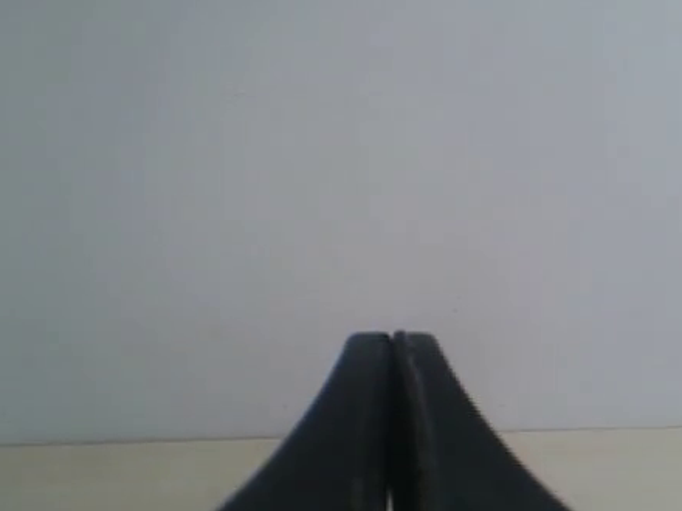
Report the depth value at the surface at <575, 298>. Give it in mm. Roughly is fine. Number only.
749
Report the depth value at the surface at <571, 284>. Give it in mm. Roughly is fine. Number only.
739
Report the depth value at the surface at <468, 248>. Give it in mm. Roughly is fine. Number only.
689
